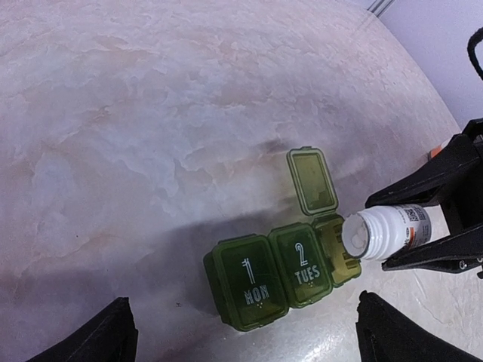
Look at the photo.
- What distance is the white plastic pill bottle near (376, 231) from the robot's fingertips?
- About 7.8 cm.
